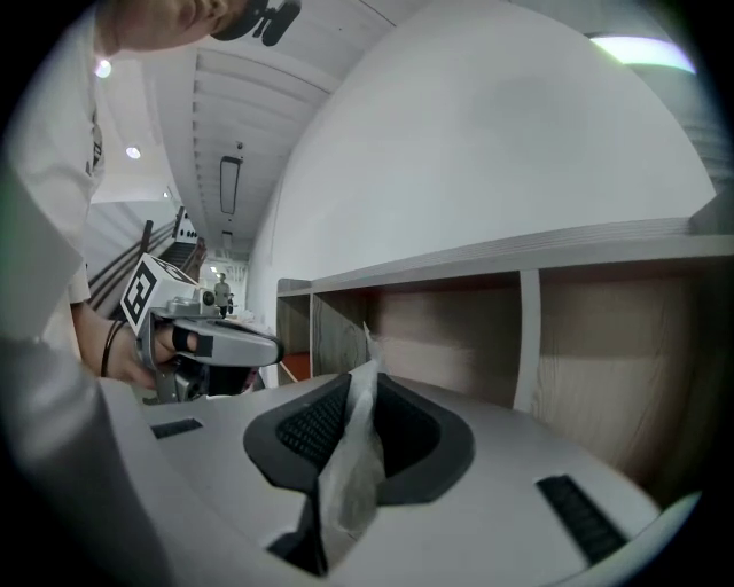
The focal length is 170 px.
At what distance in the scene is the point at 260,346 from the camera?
0.428 feet

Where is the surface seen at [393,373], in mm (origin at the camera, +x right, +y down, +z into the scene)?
(55, 162, 322)

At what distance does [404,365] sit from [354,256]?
0.953ft

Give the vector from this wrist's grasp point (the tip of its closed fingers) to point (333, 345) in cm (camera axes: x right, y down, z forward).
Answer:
(-5.8, 5.4, 22.3)

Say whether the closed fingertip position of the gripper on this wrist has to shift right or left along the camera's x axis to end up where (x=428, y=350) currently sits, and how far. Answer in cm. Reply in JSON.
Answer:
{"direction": "right", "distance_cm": 11.0}

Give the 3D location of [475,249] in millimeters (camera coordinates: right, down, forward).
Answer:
(150, -58, 212)

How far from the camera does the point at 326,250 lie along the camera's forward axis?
0.579 metres

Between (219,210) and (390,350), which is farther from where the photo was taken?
(219,210)

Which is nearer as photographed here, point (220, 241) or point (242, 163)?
point (242, 163)

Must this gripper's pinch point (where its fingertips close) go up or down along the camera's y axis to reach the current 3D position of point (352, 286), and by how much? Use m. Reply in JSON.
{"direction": "up", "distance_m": 0.060}

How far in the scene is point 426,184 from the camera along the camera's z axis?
29.0cm

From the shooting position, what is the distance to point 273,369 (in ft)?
3.666

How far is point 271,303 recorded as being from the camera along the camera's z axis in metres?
1.264

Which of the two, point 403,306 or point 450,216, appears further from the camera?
point 403,306

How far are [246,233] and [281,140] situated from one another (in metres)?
2.535

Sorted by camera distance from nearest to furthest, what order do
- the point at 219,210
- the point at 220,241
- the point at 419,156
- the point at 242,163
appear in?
the point at 419,156 < the point at 242,163 < the point at 219,210 < the point at 220,241

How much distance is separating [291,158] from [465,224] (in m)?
1.808

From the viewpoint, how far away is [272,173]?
1.730 m

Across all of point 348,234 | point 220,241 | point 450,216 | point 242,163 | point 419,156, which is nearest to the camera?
point 450,216

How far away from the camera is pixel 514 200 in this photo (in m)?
0.178

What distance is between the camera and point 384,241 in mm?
369

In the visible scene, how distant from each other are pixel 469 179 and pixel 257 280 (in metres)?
2.444

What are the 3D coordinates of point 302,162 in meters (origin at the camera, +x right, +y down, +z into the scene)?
(-0.446, -0.903, 1.002)

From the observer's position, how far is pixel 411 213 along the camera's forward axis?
0.316 metres

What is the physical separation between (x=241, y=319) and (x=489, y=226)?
1.809 meters

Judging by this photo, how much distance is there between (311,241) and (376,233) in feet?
1.333

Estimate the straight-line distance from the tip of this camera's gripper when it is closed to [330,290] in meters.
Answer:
0.184
